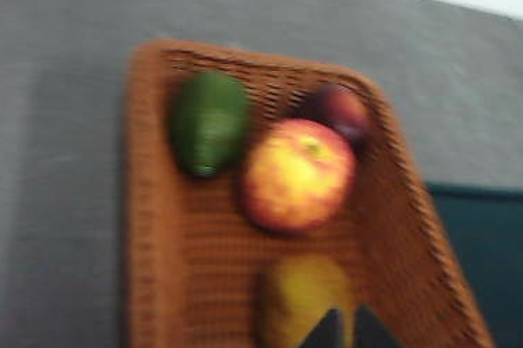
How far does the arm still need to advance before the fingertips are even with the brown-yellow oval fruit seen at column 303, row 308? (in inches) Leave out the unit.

7.4

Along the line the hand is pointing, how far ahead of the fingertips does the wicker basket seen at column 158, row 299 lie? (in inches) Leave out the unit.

6.3

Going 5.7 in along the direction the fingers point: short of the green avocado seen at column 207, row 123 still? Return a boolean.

true

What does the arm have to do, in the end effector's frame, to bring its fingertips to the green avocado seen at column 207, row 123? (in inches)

3.7 left, 1.6 down, 11.5 forward

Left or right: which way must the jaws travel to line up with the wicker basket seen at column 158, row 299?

left

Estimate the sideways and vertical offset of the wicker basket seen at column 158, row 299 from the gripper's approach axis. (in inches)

3.7 left, 3.7 down

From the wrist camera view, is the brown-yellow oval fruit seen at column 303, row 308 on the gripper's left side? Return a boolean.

true

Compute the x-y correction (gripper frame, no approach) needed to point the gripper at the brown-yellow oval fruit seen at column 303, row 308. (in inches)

1.0 left, 4.6 down

